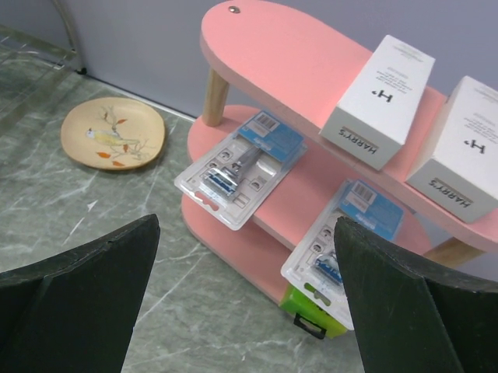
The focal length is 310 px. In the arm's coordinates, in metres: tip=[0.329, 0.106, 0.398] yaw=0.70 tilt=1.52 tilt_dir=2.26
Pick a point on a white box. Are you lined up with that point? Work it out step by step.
White box: at (369, 123)
Going straight down, the gripper lands at: (192, 349)
Gap right in the picture ≈ 0.090 m
Gap up in the picture ≈ 0.094 m
Picture right, in the arm's axes = (cos(yaw), sin(yaw)) = (cos(0.70), sin(0.70)) = (0.765, 0.644)
Picture up, in the arm's axes = (-sin(yaw), cos(yaw)) = (-0.644, 0.765)
Move = gap right × picture right + gap up × picture up = 0.090 × (0.765, 0.644) + 0.094 × (-0.644, 0.765) = (0.008, 0.130) m
Goal = tip + move = (0.329, 0.106) + (0.008, 0.130) = (0.337, 0.236) m
Length of the move = √(0.008² + 0.130²) = 0.130 m
Lined up (within 0.02 m)? 0.130 ≥ 0.02, so no
